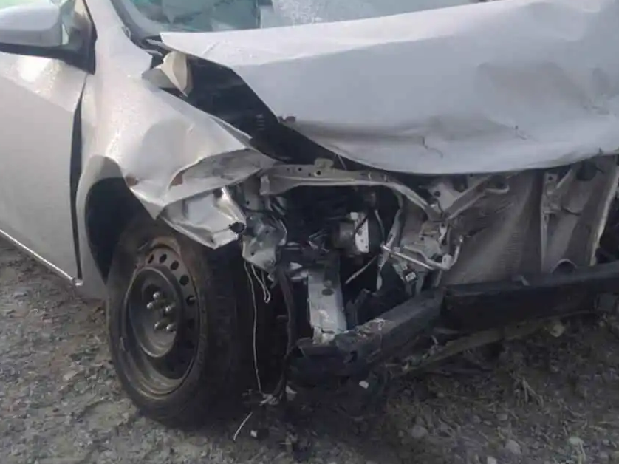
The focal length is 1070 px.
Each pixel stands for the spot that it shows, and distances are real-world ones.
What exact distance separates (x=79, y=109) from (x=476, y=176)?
53.8 inches

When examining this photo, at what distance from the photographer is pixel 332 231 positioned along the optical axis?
318cm

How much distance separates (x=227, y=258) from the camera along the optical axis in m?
3.21

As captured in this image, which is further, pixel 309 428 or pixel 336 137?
pixel 309 428

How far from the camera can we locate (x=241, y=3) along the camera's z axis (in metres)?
3.87

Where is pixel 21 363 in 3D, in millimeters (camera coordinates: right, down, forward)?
(-1089, 498, 4038)

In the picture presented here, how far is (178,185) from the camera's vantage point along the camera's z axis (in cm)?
309

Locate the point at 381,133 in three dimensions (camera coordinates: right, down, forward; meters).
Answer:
(0.20, -0.28, 2.99)

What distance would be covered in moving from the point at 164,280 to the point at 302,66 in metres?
0.84

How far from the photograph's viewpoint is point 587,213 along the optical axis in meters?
3.55

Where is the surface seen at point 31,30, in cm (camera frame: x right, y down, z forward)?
(-93, -67, 354)

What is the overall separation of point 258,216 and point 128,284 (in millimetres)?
694

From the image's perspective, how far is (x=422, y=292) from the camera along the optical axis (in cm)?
317

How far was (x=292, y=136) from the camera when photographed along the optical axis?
3120 millimetres

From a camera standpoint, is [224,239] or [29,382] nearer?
[224,239]

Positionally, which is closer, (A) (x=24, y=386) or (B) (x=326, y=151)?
(B) (x=326, y=151)

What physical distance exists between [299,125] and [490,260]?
83 centimetres

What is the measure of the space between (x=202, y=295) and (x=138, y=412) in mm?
658

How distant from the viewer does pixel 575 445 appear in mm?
3480

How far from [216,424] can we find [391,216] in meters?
0.94

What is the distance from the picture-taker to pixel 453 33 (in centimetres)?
333
